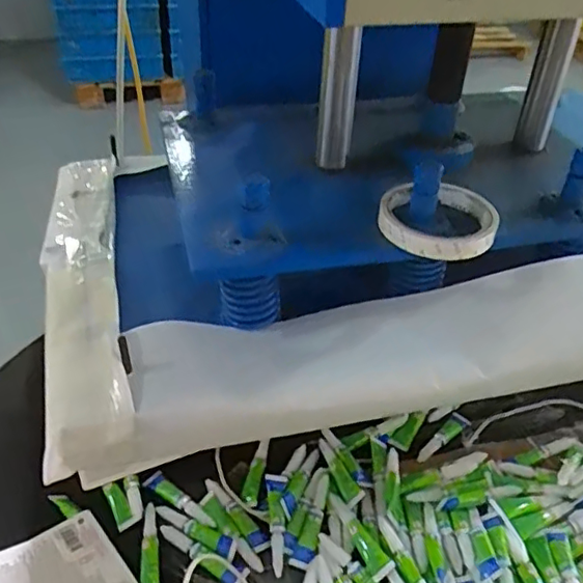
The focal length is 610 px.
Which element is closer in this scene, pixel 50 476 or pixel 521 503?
pixel 50 476

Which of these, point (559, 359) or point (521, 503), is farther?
point (521, 503)

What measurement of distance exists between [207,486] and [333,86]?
14.24 inches

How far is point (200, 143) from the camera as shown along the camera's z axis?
0.603m

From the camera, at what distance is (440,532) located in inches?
20.03

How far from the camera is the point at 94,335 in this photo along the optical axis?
1.531ft

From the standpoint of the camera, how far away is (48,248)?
1.865 feet

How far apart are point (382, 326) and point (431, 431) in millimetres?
188

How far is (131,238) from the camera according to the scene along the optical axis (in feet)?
1.873

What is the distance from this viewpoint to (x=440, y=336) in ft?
1.540

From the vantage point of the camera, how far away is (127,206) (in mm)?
616

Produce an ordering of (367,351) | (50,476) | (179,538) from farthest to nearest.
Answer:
(179,538) → (367,351) → (50,476)

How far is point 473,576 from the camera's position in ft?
1.554

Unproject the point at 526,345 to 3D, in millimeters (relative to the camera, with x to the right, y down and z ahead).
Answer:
(179, 41, 464)

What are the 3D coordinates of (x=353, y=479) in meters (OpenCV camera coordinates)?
(0.054, 0.166, 0.537)

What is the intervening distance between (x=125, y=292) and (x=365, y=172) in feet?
0.765

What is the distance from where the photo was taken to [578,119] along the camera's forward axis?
2.103 ft

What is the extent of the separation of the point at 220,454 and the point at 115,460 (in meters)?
0.151

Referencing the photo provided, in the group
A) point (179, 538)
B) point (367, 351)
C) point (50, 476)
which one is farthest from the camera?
point (179, 538)

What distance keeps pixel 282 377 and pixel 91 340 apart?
150mm

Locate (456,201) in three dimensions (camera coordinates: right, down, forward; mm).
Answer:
(136, -74, 500)

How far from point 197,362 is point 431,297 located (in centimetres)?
19.3
